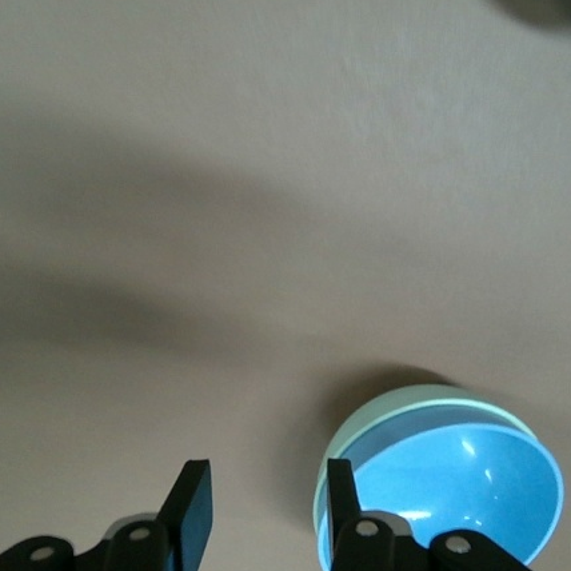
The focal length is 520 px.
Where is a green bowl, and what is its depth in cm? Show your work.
Pixel: (360, 428)
Edges: (316, 480), (559, 470)
Apparent size = sqrt((559 - 316)**2 + (480 - 470)**2) = 243 px
Real size ~ 12.6 cm
Distance = focal length * real size / apparent size = 520 * 12.6 / 243 = 27.0 cm
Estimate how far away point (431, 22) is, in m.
0.258
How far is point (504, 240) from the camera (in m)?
0.298
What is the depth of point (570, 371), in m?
0.330
